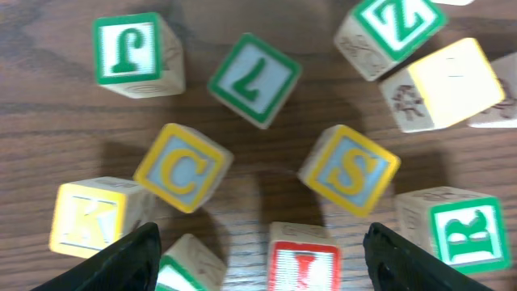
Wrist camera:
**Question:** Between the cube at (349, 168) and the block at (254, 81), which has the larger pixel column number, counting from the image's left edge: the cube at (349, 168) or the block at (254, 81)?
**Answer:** The cube.

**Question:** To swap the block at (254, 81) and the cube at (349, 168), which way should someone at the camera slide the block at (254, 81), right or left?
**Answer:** Right.

